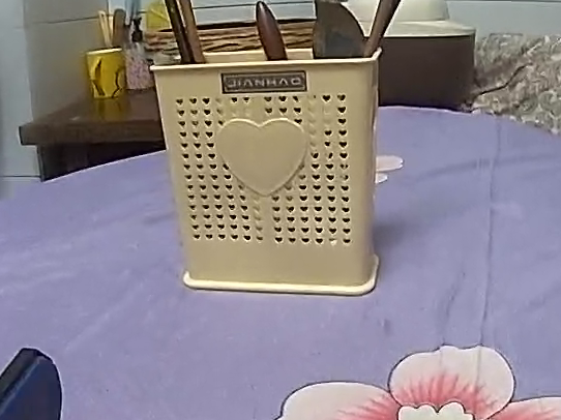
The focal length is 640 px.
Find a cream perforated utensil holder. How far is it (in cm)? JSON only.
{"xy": [269, 145], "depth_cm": 39.1}
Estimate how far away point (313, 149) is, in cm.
38.8
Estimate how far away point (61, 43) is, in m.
1.26
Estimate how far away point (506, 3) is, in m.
1.40
